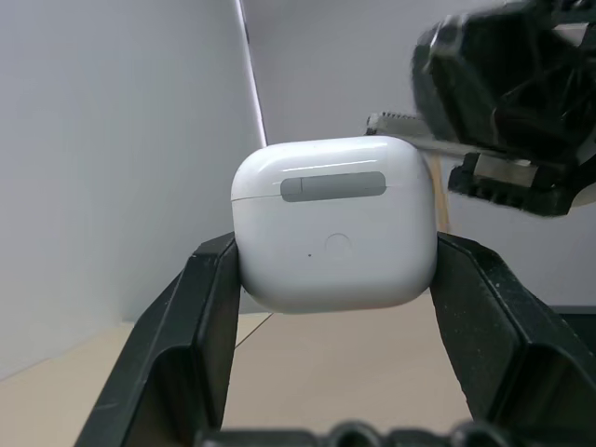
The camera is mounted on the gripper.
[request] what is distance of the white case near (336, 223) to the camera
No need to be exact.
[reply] ~9 cm.
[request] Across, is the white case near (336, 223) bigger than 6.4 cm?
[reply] No.
